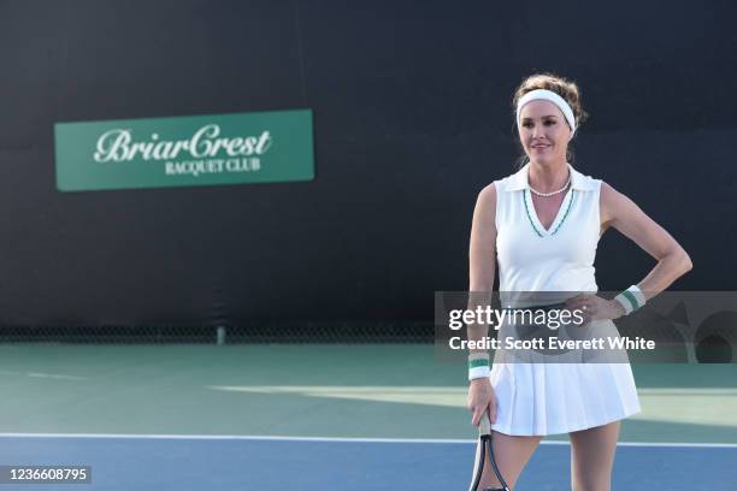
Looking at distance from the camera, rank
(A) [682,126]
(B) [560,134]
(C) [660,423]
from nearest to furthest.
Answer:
(B) [560,134] < (C) [660,423] < (A) [682,126]

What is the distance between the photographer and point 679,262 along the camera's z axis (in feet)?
8.69

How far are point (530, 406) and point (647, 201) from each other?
603 cm

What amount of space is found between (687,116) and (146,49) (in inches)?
172

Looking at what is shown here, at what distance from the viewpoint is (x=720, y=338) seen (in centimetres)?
801

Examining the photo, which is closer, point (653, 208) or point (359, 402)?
point (359, 402)

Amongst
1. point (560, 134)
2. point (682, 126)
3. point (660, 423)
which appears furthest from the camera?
point (682, 126)

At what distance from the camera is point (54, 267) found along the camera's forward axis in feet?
30.7

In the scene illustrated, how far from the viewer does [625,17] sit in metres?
8.22

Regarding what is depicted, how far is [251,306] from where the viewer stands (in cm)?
903

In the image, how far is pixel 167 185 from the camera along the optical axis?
9.13 m

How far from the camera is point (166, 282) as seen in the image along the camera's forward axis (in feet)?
30.1

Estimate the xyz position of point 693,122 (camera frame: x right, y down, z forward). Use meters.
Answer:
(2.45, -0.93, 8.20)

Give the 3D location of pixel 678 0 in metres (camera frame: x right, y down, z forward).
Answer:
(2.32, -1.84, 8.14)

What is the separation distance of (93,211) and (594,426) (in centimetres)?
736

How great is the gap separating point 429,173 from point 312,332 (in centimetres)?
166

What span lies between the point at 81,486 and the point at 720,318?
529cm

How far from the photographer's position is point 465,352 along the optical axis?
8461 millimetres

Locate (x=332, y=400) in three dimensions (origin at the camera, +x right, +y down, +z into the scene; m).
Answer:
(-0.22, 0.94, 6.58)

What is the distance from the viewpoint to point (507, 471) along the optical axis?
2.52 m

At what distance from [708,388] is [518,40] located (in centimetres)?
314

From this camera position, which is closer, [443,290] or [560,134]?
[560,134]

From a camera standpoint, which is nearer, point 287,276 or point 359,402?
point 359,402
